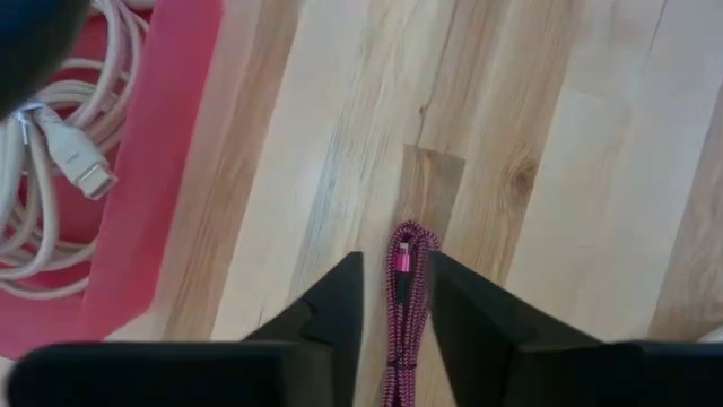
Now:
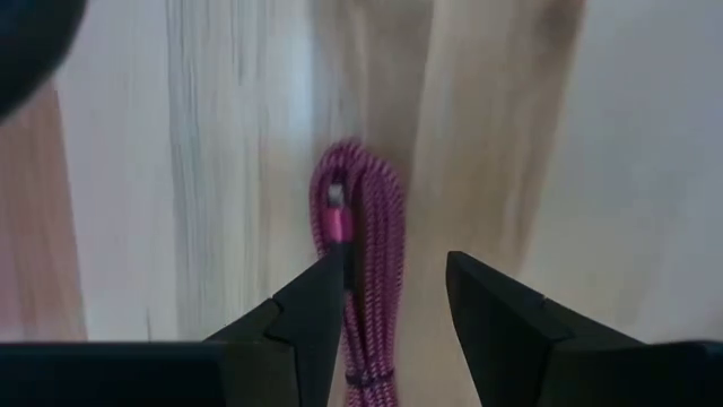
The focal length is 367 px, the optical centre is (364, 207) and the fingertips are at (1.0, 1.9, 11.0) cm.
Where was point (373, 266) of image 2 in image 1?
[417, 290]
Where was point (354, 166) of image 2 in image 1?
[416, 233]
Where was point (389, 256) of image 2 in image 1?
[427, 285]
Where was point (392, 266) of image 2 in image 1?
[427, 290]
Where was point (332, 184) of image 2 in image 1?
[402, 242]
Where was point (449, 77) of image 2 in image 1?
[468, 199]
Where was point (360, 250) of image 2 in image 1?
[412, 280]
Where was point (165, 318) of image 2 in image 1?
[274, 309]
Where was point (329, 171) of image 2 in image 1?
[401, 235]
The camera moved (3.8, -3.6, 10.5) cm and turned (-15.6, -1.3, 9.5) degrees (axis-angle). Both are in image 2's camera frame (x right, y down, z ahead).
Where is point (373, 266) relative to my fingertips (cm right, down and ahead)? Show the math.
Same point in image 1: (417, 290)
Lens distortion: small
Corrected for the turn = (417, 290) rotated by (15.6, 1.3, -9.5) degrees = (429, 179)
Shift in y = 179 − 266 = -87 px
Pixels from centre = 179 − 207 = -28 px
Depth = (focal length × move down − pixels from centre × move ahead) ÷ shift = (367 × (-3.6) − (-28) × 10.5) ÷ (-87) = (-1321.2 − (-294)) ÷ (-87) = -1027.2 ÷ (-87) = 11.8 cm
Right of the camera = (x − centre x) × depth ÷ focal length = (373 − 364) × 11.8 ÷ 367 = 0.3 cm
Down from the camera = (y − centre y) × depth ÷ focal length = (266 − 207) × 11.8 ÷ 367 = 1.9 cm
From the fingertips = (right, down, depth) − fingertips = (0.3, 1.9, 11.8) − (1.0, 1.9, 11.0) = (-0.7, 0.0, 0.8) cm
Would closing now pinch that exact spot? maybe
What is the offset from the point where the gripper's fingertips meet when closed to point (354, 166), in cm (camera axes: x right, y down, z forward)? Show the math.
Same point in image 1: (416, 233)
Lens distortion: small
Corrected for the turn = (416, 233) rotated by (15.6, 1.3, -9.5) degrees = (421, 122)
Shift in x = 421 − 354 = 67 px
Pixels from centre = 421 − 364 = 57 px
Depth = (focal length × move right − pixels from centre × move ahead) ÷ shift = (367 × 3.8 − 57 × 10.5) ÷ 67 = (1394.6 − 598.5) ÷ 67 = 796.1 ÷ 67 = 11.9 cm
Right of the camera = (x − centre x) × depth ÷ focal length = (354 − 364) × 11.9 ÷ 367 = -0.3 cm
Down from the camera = (y − centre y) × depth ÷ focal length = (166 − 207) × 11.9 ÷ 367 = -1.3 cm
From the fingertips = (right, down, depth) − fingertips = (-0.3, -1.3, 11.9) − (1.0, 1.9, 11.0) = (-1.3, -3.2, 0.9) cm
Would closing now pinch that exact spot? no
